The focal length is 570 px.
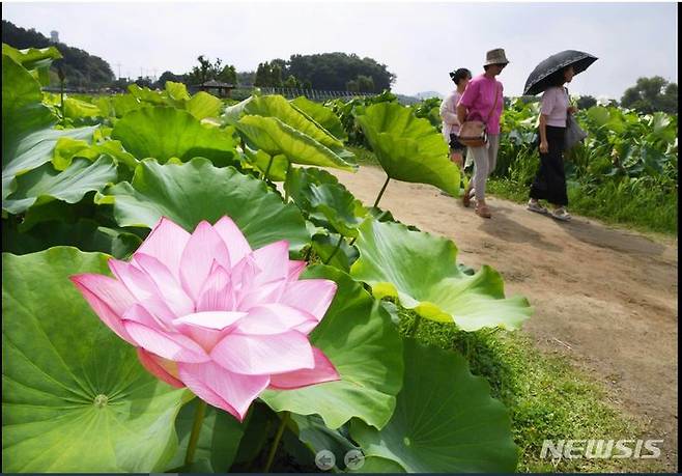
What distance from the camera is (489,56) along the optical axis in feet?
12.8

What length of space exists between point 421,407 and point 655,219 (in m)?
4.33

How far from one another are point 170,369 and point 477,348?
1783 millimetres

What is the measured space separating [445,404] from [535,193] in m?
3.99

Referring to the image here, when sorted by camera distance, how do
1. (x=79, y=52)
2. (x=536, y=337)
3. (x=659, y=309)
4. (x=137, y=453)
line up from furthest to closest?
1. (x=79, y=52)
2. (x=659, y=309)
3. (x=536, y=337)
4. (x=137, y=453)

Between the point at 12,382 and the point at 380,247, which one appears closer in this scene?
the point at 12,382

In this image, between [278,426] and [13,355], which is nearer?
[13,355]

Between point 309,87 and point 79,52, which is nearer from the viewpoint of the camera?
point 79,52

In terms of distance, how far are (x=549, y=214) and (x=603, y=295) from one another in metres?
1.81

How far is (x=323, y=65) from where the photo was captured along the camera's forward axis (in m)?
39.2

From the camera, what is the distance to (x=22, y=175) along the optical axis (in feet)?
2.76

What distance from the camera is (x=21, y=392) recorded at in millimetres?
509

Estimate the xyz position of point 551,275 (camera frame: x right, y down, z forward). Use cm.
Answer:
(114, 20, 310)

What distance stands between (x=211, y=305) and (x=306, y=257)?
3.71 ft

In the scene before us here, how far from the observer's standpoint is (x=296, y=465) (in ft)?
2.63

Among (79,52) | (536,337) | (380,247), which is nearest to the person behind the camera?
(380,247)

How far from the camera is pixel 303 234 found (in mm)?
943

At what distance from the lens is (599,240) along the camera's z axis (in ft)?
13.1

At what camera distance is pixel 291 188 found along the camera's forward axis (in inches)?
52.3

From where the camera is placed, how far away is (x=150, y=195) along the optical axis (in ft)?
3.00

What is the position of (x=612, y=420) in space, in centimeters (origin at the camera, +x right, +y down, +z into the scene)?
(84, 57, 177)

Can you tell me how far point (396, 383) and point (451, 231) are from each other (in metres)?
3.22

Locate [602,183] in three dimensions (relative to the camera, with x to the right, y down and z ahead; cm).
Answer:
(244, -51, 532)
